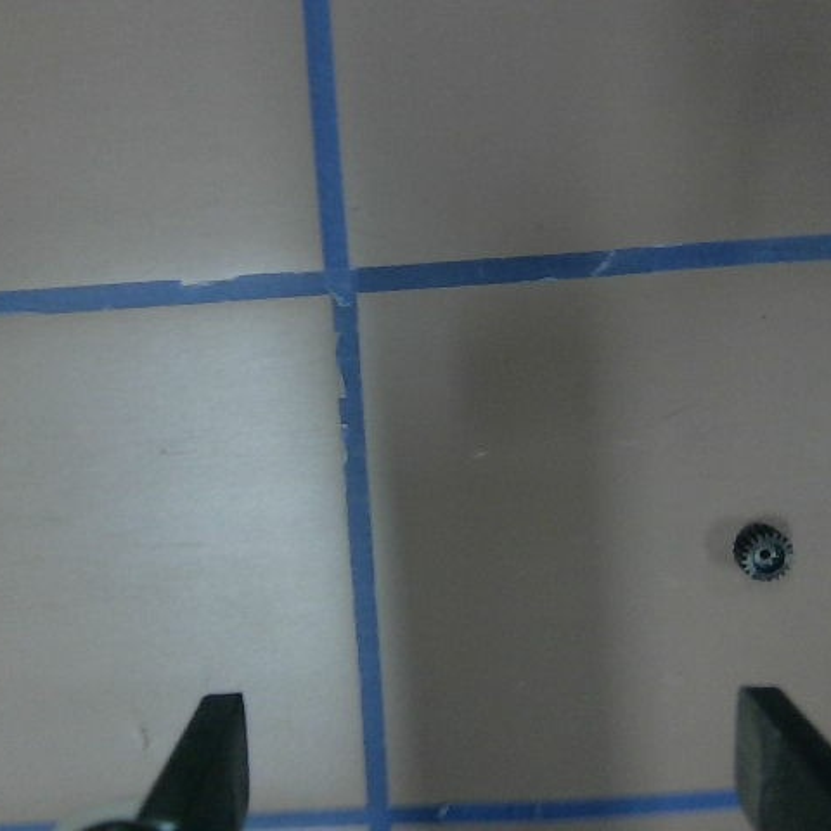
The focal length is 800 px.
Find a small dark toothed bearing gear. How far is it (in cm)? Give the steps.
Location: (762, 549)
Opposite edges: (734, 552), (792, 552)
Apparent size = 792 - 734 = 58 px
True size ≈ 2.4 cm
Distance = focal length × true size / apparent size = 800 × 2.4 / 58 = 33.1 cm
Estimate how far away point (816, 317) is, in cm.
31.9
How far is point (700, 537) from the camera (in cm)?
33.9
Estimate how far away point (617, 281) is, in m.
0.317
